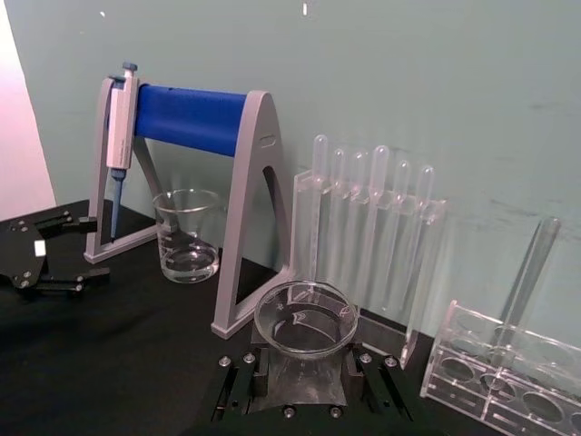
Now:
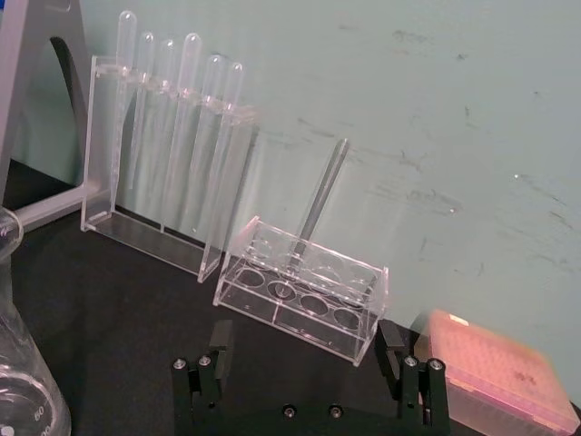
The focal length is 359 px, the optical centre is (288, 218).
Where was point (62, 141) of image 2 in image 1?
[264, 235]
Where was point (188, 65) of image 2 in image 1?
[377, 173]
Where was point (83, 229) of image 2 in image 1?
hidden
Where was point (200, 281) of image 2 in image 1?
[402, 368]
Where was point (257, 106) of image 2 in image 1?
[443, 193]
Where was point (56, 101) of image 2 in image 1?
[259, 204]
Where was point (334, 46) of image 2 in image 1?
[528, 126]
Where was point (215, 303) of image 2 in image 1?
[422, 395]
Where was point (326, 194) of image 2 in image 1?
[535, 276]
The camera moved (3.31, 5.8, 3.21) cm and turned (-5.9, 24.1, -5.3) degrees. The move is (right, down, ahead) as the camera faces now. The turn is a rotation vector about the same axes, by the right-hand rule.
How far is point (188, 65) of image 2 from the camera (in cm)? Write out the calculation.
In image 1: (377, 173)
Lens distortion: small
With the camera's turn undone = (377, 173) rotated by (5.9, -24.1, 5.3) degrees = (229, 137)
Disparity in y = 137 - 65 = 72 px
Pixels from centre = 137 - 218 = -81 px
Depth = (focal length * move down - pixels from centre * move ahead) / disparity = (359 * 5.8 - (-81) * 3.21) / 72 = (2082.2 - (-260.01)) / 72 = 2342.21 / 72 = 32.5 cm
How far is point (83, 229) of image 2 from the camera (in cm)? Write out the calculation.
In image 1: hidden, so can't triangulate
Estimated depth ≈ 39.9 cm
